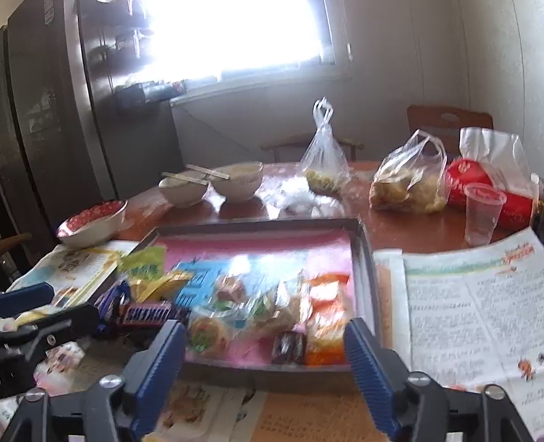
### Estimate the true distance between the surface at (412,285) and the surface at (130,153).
112.8 centimeters.

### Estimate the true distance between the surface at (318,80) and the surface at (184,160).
81.7 centimeters.

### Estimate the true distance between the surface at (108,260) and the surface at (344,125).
119.5 centimeters.

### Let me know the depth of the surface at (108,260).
42.3 centimeters.

